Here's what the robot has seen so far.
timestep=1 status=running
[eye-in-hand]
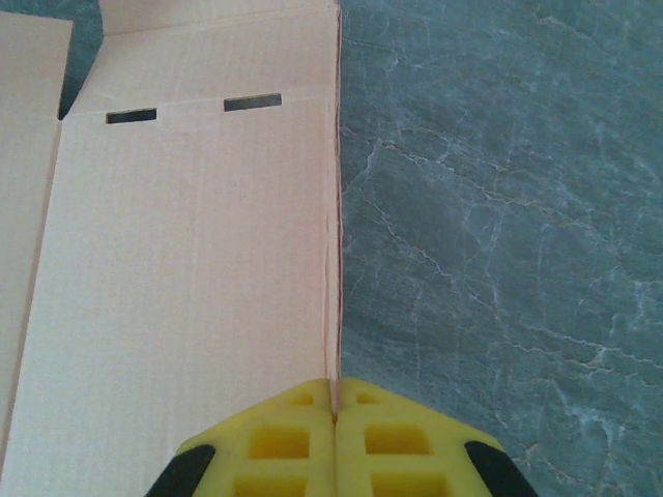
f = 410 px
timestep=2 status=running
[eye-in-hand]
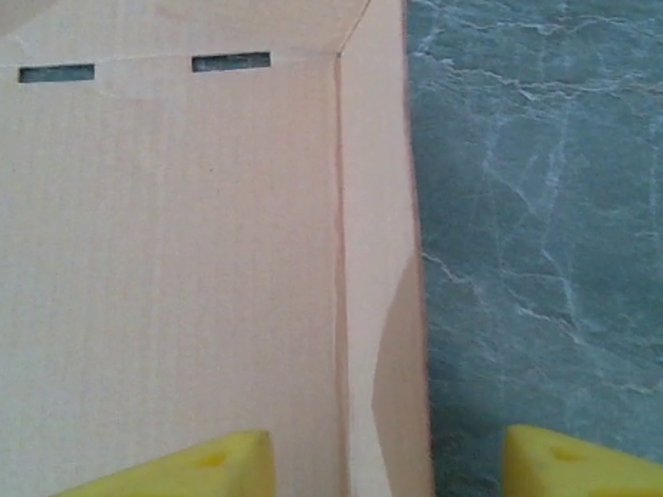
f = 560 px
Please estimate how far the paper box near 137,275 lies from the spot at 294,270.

The Euclidean distance from the paper box near 137,275 to the spot at 294,270 measures 3.7 cm.

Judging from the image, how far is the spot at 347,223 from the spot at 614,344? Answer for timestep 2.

The Euclidean distance from the spot at 347,223 to the spot at 614,344 measures 6.7 cm.

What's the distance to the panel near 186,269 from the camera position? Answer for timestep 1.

The distance from the camera to the panel near 186,269 is 12.8 cm.

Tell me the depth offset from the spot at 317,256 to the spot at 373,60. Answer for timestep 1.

How much farther the spot at 373,60 is than the spot at 317,256 from the camera: 9.9 cm.

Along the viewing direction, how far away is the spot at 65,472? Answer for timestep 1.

In camera coordinates, the spot at 65,472 has a depth of 11.5 cm.

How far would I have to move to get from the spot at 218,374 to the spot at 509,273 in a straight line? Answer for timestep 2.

The vector from the spot at 218,374 to the spot at 509,273 has a length of 7.0 cm.

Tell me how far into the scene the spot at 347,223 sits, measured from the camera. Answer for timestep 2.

The camera sees the spot at 347,223 at a depth of 13.2 cm.

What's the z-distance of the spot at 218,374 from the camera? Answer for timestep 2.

The z-distance from the camera to the spot at 218,374 is 12.8 cm.

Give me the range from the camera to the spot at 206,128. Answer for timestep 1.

The camera sees the spot at 206,128 at a depth of 14.0 cm.

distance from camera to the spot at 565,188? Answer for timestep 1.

The camera is separated from the spot at 565,188 by 21.2 cm.

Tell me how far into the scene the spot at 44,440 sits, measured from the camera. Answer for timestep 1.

Seen from the camera, the spot at 44,440 lies at a depth of 11.7 cm.

